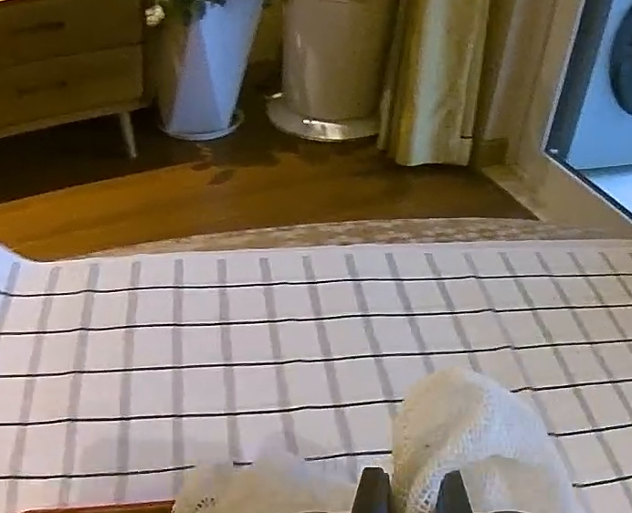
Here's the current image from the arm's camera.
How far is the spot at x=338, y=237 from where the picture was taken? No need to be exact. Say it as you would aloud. sixty-seven centimetres
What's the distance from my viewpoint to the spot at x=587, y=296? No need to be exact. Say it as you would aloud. sixty-two centimetres
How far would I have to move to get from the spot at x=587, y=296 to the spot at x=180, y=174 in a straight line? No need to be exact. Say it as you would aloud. one hundred twenty-eight centimetres
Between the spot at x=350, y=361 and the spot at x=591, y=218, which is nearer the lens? the spot at x=350, y=361
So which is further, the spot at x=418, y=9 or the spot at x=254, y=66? the spot at x=254, y=66
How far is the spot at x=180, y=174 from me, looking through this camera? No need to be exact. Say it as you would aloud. one hundred seventy-two centimetres
